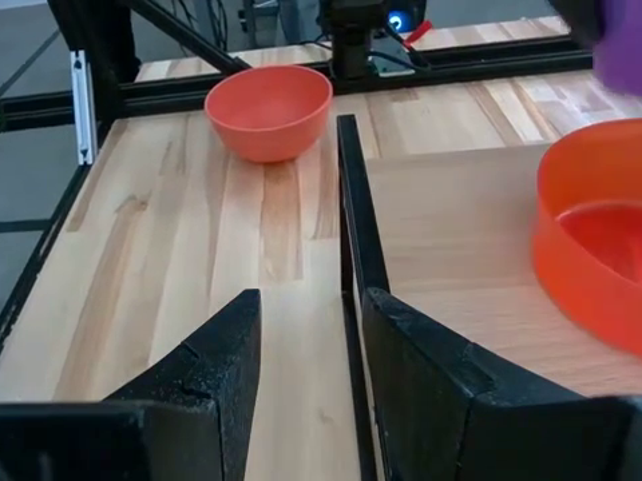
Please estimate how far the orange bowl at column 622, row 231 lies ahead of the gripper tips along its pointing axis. 10.8 cm
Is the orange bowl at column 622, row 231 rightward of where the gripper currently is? yes
